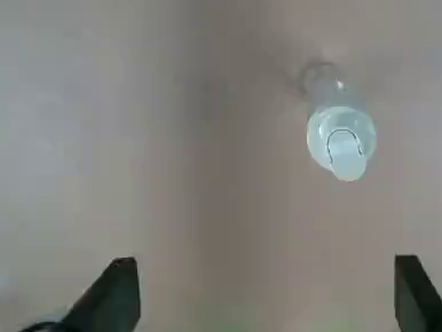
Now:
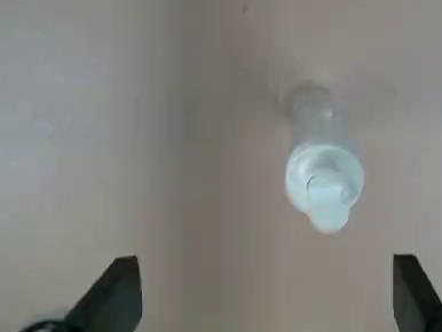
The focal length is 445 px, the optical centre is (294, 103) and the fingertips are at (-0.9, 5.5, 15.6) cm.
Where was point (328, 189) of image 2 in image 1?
[347, 143]
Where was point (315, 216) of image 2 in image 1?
[335, 168]
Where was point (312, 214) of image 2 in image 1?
[331, 166]
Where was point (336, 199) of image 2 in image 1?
[354, 151]
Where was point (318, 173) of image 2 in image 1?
[337, 130]
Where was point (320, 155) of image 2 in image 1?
[337, 115]
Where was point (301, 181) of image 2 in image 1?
[321, 138]
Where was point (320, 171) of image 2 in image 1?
[338, 128]
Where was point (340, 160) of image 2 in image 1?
[355, 120]
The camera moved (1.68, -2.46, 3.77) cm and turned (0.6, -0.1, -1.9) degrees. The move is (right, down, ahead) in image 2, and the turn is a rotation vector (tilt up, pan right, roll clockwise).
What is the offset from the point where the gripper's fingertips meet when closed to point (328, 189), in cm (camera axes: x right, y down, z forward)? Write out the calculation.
In image 1: (347, 143)
Lens distortion: small
With the camera's turn undone = (347, 143) rotated by (-0.6, 0.1, 1.9) degrees = (346, 149)
Shift in y = 149 − 189 = -40 px
Pixels from centre = 149 − 103 = 46 px
Depth = (focal length × move down − pixels from centre × move ahead) ÷ shift = (445 × (-2.46) − 46 × 3.77) ÷ (-40) = (-1094.7 − 173.42) ÷ (-40) = -1268.12 ÷ (-40) = 31.7 cm
Right of the camera = (x − centre x) × depth ÷ focal length = (328 − 294) × 31.7 ÷ 445 = 2.4 cm
Down from the camera = (y − centre y) × depth ÷ focal length = (189 − 103) × 31.7 ÷ 445 = 6.1 cm
Offset = (right, down, depth) − fingertips = (2.4, 6.1, 31.7) − (-0.9, 5.5, 15.6) = (3.3, 0.6, 16.1) cm
Is that point where the fingertips would close? no
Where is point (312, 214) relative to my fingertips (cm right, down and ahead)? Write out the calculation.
In image 1: (331, 166)
Lens distortion: small
With the camera's turn undone = (331, 166) rotated by (-0.6, 0.1, 1.9) degrees = (330, 172)
Shift in y = 172 − 214 = -42 px
Pixels from centre = 172 − 103 = 69 px
Depth = (focal length × move down − pixels from centre × move ahead) ÷ shift = (445 × (-2.46) − 69 × 3.77) ÷ (-42) = (-1094.7 − 260.13) ÷ (-42) = -1354.83 ÷ (-42) = 32.3 cm
Right of the camera = (x − centre x) × depth ÷ focal length = (312 − 294) × 32.3 ÷ 445 = 1.3 cm
Down from the camera = (y − centre y) × depth ÷ focal length = (214 − 103) × 32.3 ÷ 445 = 8.1 cm
Offset = (right, down, depth) − fingertips = (1.3, 8.1, 32.3) − (-0.9, 5.5, 15.6) = (2.2, 2.6, 16.7) cm
Is that point where the fingertips would close? no
